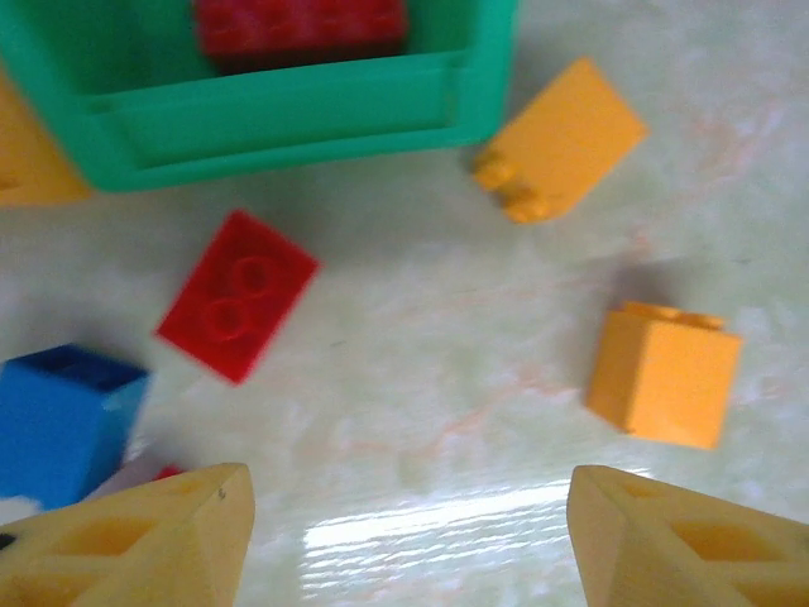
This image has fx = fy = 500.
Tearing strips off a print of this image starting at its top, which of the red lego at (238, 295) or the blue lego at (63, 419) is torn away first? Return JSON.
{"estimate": "the red lego"}
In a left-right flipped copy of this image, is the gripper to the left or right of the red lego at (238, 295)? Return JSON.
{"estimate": "left"}
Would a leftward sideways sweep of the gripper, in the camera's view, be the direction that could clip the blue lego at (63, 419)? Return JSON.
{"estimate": "yes"}
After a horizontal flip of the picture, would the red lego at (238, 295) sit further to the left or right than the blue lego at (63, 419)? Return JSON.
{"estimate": "left"}
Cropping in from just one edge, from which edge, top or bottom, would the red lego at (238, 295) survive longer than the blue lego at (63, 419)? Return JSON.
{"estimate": "bottom"}
